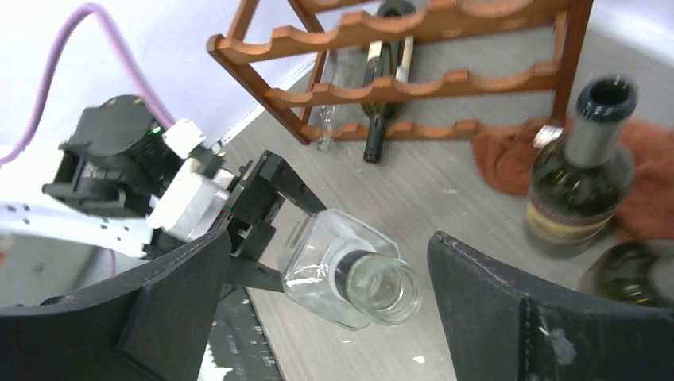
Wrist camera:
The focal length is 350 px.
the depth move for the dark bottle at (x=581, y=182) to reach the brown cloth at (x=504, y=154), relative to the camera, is farther
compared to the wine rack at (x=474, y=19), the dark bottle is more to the right in this shot.
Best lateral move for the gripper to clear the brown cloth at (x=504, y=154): left.
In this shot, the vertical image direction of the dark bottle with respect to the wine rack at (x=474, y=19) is down.
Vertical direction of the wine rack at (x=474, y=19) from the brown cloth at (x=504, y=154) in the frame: up
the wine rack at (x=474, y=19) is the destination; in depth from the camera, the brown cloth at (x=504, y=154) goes closer
